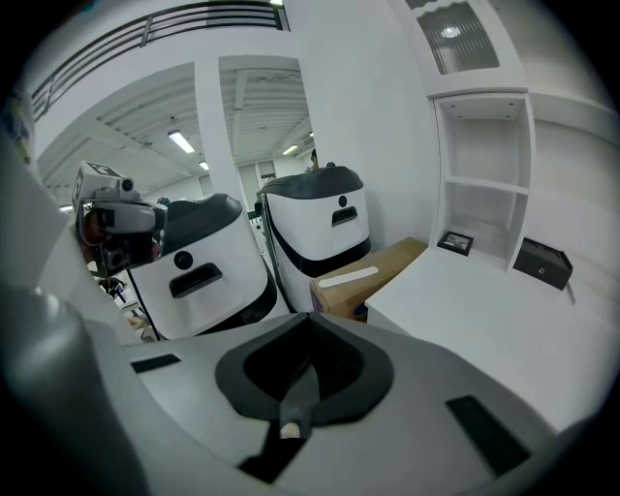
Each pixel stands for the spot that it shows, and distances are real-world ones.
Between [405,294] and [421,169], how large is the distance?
1.887ft

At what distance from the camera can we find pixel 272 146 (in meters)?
4.03

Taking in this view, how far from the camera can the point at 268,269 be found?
62.8 cm

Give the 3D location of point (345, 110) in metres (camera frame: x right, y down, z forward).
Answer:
(0.227, -0.892, 0.757)

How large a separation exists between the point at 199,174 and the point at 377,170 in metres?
5.51

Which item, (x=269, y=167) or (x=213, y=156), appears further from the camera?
(x=269, y=167)

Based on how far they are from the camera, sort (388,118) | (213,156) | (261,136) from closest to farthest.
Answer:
(388,118) → (213,156) → (261,136)

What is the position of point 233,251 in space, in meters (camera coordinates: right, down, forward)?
(-0.244, 0.021, 0.430)

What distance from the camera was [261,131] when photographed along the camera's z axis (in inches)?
121.25

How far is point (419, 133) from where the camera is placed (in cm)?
45.5

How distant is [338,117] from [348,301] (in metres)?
1.16

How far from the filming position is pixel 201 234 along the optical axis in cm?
35.4

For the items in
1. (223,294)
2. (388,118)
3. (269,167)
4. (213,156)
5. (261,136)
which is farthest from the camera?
(269,167)

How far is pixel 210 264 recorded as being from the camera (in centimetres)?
38.2

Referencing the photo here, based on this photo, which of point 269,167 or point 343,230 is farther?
point 269,167

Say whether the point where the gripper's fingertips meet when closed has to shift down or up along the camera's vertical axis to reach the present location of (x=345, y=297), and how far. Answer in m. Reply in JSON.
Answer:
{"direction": "down", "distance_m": 0.117}

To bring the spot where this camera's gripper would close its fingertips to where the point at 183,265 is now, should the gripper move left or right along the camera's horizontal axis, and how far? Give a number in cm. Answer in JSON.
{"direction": "left", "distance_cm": 35.0}

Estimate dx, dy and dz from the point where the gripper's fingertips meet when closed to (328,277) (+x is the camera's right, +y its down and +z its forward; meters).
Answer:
(0.073, 0.070, 0.429)

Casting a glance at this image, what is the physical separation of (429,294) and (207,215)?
62.2 cm

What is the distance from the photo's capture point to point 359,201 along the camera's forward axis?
0.71 meters

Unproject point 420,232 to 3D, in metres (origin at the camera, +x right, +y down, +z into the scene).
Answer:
(0.554, -0.060, 0.636)

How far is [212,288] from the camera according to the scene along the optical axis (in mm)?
393

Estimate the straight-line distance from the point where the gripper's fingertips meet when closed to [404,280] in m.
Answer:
0.36

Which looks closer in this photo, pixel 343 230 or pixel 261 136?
pixel 343 230

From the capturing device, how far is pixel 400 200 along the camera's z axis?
0.69 metres

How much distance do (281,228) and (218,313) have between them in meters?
0.46

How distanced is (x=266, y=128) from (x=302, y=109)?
1.06 metres
